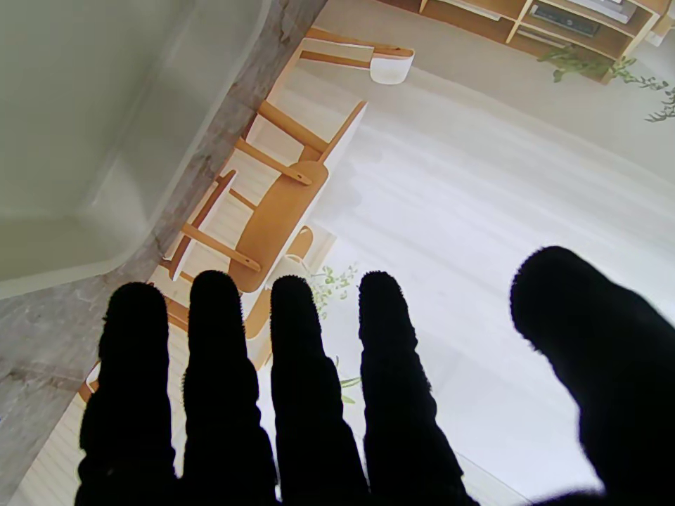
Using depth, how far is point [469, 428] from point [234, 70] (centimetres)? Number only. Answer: 38
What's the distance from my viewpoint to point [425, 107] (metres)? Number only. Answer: 0.45
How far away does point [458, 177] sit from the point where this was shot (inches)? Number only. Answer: 17
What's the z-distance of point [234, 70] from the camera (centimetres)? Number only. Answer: 27
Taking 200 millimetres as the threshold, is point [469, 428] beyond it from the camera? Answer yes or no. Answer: Yes.
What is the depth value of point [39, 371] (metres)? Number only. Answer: 0.35
